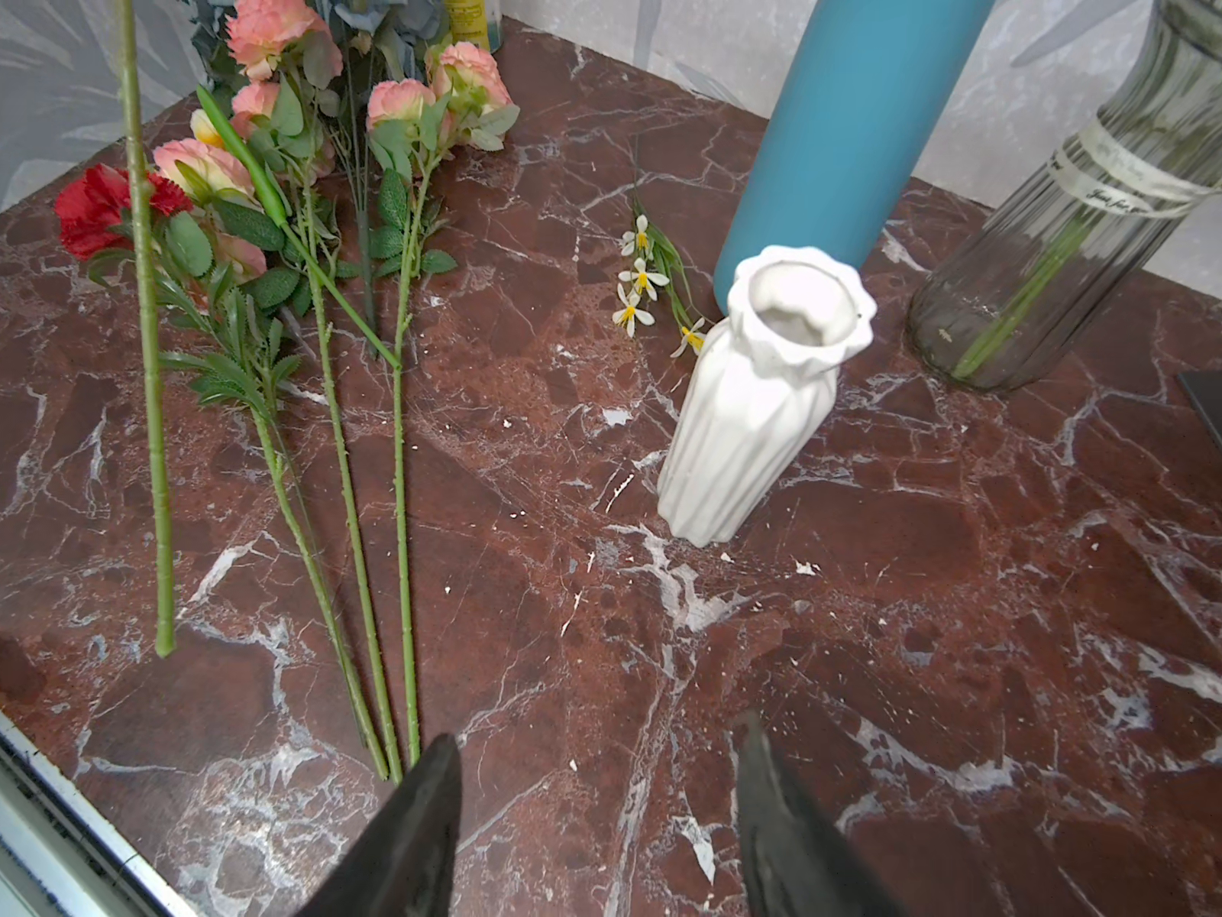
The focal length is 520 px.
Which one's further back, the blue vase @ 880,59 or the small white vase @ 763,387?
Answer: the blue vase
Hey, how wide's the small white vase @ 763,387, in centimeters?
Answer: 5.5 centimeters
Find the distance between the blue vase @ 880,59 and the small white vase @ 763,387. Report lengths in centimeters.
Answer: 17.1 centimeters
